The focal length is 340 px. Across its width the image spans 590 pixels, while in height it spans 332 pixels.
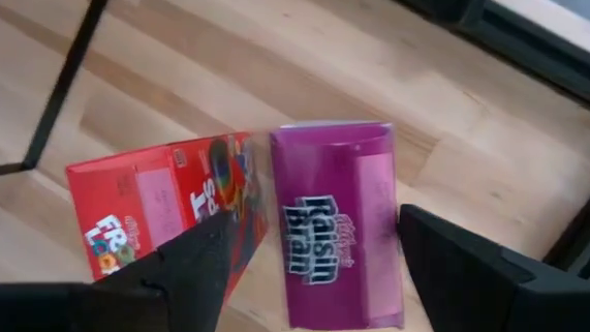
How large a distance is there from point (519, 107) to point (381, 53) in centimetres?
9.5

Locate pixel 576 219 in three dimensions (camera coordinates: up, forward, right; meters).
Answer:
(-0.035, 0.224, 0.185)

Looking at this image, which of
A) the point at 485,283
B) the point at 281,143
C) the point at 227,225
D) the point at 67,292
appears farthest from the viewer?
the point at 281,143

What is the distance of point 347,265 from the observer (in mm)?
111

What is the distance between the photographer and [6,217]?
0.865 ft

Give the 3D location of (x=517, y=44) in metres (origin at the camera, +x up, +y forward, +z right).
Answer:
(0.072, 0.200, 0.132)

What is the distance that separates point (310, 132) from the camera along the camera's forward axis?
0.361 feet

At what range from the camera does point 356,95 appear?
0.226 meters

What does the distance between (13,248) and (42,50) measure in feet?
0.532

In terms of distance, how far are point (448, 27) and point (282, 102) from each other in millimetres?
117

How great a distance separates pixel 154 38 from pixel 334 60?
128 mm

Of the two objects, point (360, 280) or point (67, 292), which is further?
point (360, 280)

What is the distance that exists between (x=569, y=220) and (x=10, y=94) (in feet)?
1.352

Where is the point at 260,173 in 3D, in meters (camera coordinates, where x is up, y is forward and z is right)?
(-0.005, 0.239, -0.024)

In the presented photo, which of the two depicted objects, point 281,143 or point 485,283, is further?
point 281,143

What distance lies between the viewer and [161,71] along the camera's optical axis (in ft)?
0.773

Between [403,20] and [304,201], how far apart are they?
165 mm

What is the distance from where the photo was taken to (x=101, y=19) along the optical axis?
0.234 m

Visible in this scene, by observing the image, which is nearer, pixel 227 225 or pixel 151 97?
pixel 227 225

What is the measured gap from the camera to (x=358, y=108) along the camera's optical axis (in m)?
0.227

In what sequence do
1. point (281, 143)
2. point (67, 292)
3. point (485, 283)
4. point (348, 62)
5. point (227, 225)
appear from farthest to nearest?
point (348, 62)
point (281, 143)
point (227, 225)
point (485, 283)
point (67, 292)

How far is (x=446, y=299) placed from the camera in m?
0.080

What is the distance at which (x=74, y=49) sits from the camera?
0.239 m
